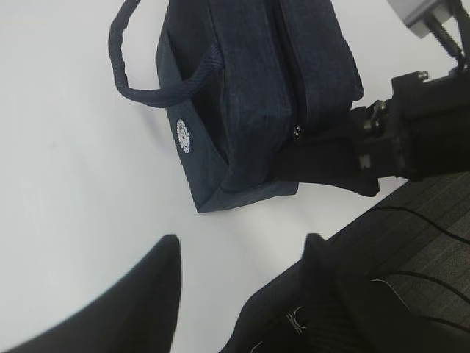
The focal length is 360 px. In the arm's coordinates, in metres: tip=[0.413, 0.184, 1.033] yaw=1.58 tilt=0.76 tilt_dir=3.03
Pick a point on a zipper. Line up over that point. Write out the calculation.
Zipper: pixel (288, 58)
Where the gripper would land: (206, 293)
Offset right in the image ≈ 0.047 m
Offset up in the image ≈ 0.160 m
Image right, in the arm's axes = (cos(yaw), sin(yaw)) = (cos(1.58), sin(1.58)) = (-0.009, 1.000)
Image up, in the arm's axes = (-sin(yaw), cos(yaw)) = (-1.000, -0.009)
Move = offset right * image right + offset up * image up = 0.047 * (-0.009, 1.000) + 0.160 * (-1.000, -0.009) = (-0.160, 0.046) m
New position = tip + move = (0.413, 0.184) + (-0.160, 0.046) = (0.253, 0.230) m
Length of the move = sqrt((-0.160)^2 + 0.046^2) = 0.166 m
Lined up before the move (within 0.02 m)? 0.166 >= 0.02, so no
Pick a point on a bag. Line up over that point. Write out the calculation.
Bag: pixel (257, 73)
Where the gripper would land: (206, 293)
Offset right in the image ≈ 0.023 m
Offset up in the image ≈ 0.141 m
Image right, in the arm's axes = (cos(yaw), sin(yaw)) = (cos(1.58), sin(1.58)) = (-0.009, 1.000)
Image up, in the arm's axes = (-sin(yaw), cos(yaw)) = (-1.000, -0.009)
Move = offset right * image right + offset up * image up = 0.023 * (-0.009, 1.000) + 0.141 * (-1.000, -0.009) = (-0.141, 0.022) m
New position = tip + move = (0.413, 0.184) + (-0.141, 0.022) = (0.272, 0.206) m
Length of the move = sqrt((-0.141)^2 + 0.022^2) = 0.143 m
Lined up before the move (within 0.02 m)? 0.143 >= 0.02, so no
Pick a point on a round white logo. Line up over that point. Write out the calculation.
Round white logo: pixel (183, 134)
Where the gripper would land: (206, 293)
Offset right in the image ≈ -0.033 m
Offset up in the image ≈ 0.152 m
Image right, in the arm's axes = (cos(yaw), sin(yaw)) = (cos(1.58), sin(1.58)) = (-0.009, 1.000)
Image up, in the arm's axes = (-sin(yaw), cos(yaw)) = (-1.000, -0.009)
Move = offset right * image right + offset up * image up = -0.033 * (-0.009, 1.000) + 0.152 * (-1.000, -0.009) = (-0.152, -0.034) m
New position = tip + move = (0.413, 0.184) + (-0.152, -0.034) = (0.261, 0.150) m
Length of the move = sqrt((-0.152)^2 + (-0.034)^2) = 0.156 m
Lined up before the move (within 0.02 m)? 0.156 >= 0.02, so no
